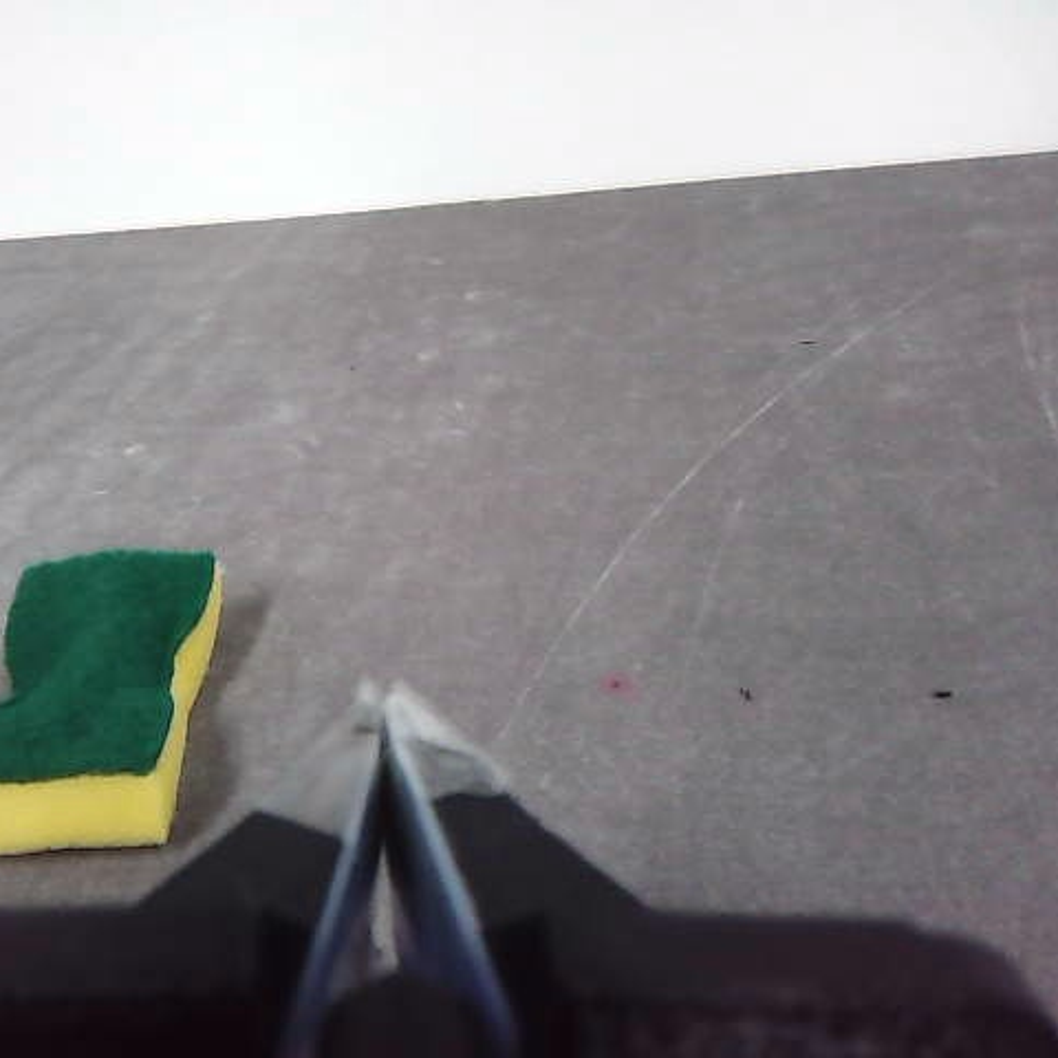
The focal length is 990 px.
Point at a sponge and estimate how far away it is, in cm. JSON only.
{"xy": [71, 765], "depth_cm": 26.1}
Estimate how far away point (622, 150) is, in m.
0.720
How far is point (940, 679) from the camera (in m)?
0.288
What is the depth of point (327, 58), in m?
0.720
